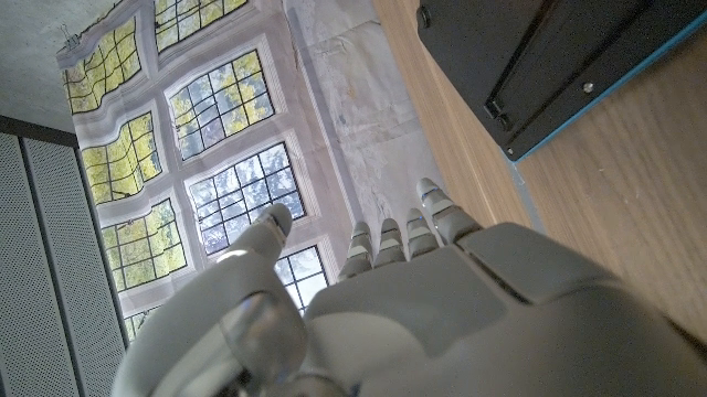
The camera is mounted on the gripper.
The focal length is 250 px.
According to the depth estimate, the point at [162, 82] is 25.4in from the camera.
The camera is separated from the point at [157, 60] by 25.6in.
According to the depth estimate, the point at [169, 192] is 24.4in from the camera.
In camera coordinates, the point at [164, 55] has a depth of 25.3in.
